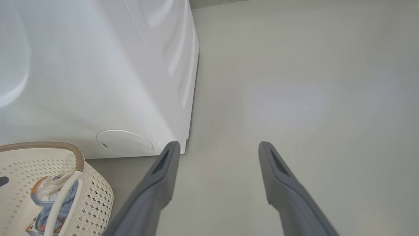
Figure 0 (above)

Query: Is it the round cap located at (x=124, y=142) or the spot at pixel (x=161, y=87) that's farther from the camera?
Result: I'd go with the round cap located at (x=124, y=142).
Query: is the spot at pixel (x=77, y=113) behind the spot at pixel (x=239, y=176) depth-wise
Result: no
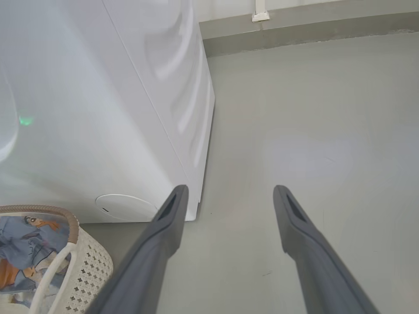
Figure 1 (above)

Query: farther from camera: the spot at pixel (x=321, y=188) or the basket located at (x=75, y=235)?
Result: I'd go with the spot at pixel (x=321, y=188).
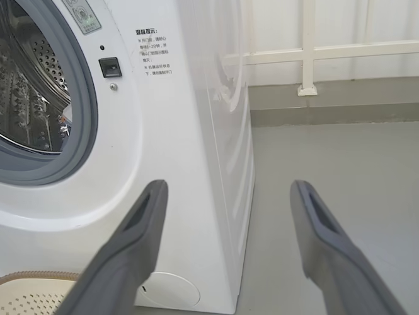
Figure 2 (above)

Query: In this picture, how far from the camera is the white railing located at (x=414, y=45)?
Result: Estimated at 97.7 cm.
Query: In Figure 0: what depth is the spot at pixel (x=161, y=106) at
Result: It's 32.1 cm away.
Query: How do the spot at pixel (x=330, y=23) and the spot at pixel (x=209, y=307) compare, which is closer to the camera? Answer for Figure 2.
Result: The spot at pixel (x=209, y=307) is closest.
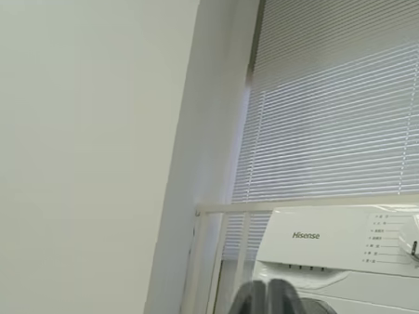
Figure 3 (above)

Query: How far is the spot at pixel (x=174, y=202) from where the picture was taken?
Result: The spot at pixel (x=174, y=202) sits about 185.3 cm away.
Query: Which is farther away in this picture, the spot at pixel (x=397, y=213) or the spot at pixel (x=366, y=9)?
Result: The farther one is the spot at pixel (x=366, y=9).
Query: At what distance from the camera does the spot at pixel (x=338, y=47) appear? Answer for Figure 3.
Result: Close to 173.9 cm.
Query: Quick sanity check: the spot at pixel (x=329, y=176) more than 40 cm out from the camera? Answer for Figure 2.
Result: yes
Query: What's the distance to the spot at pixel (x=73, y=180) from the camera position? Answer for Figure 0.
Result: 29.2 cm.
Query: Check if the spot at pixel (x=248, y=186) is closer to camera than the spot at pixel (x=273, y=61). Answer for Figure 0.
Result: yes
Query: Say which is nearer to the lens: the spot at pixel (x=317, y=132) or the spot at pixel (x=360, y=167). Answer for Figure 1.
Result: The nearer one is the spot at pixel (x=360, y=167).
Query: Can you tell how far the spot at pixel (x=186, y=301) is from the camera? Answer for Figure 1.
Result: That's 33.6 cm.
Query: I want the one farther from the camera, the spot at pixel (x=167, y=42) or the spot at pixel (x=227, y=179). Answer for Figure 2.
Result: The spot at pixel (x=227, y=179) lies farther out.
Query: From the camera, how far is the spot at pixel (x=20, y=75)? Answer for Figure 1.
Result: The spot at pixel (x=20, y=75) sits about 19.1 cm away.
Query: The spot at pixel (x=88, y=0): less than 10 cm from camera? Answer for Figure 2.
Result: no
